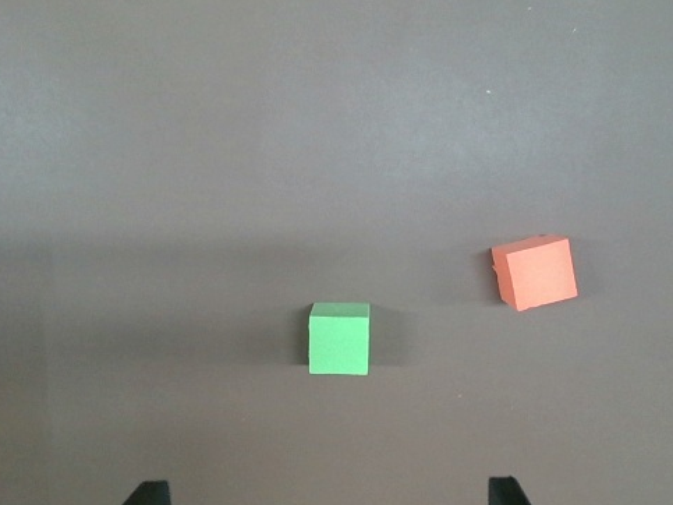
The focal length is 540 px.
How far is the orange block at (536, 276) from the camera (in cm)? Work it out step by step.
Real span: about 6.7 cm
Endpoints: (527, 238), (544, 305)
Apparent span = sqrt((544 - 527)^2 + (305 - 238)^2) = 69 px
Depth = focal length * real span / apparent span = 540 * 6.7 / 69 = 52.4 cm
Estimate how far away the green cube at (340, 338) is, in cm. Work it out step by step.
Real span: about 5.8 cm
Endpoints: (310, 338), (368, 338)
Apparent span = 368 - 310 = 58 px
Depth = focal length * real span / apparent span = 540 * 5.8 / 58 = 54.0 cm
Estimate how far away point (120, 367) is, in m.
0.596
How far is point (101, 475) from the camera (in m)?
0.622
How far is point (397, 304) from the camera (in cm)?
58.6
